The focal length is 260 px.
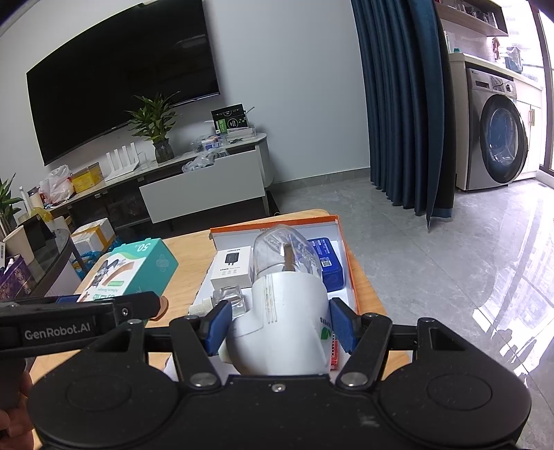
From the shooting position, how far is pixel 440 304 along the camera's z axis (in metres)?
0.72

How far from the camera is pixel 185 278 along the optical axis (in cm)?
42.4

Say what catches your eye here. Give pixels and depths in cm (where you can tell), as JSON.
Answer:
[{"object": "blue flat box", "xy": [329, 263], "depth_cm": 33.7}, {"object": "small white charger box", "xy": [232, 266], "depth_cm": 37.9}, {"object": "clear bottle", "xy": [283, 301]}]

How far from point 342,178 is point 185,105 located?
3.773ft

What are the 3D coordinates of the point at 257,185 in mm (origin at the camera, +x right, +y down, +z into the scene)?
(-103, -274, 1215)

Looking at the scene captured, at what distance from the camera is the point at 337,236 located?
0.41 meters

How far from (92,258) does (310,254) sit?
1.30 m

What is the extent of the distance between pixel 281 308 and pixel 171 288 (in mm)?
348

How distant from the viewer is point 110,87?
1.12 meters

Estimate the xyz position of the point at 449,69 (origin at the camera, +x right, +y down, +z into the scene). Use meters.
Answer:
(0.725, -0.735, 0.721)

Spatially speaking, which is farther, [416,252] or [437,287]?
[416,252]

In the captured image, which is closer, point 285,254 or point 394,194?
point 285,254

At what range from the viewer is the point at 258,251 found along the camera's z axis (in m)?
0.15

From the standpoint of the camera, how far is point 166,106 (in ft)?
3.81

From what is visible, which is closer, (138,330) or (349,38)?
(138,330)

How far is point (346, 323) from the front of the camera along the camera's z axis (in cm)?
10.1

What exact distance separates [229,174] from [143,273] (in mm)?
1060

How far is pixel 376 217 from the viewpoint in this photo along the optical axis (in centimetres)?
126.2
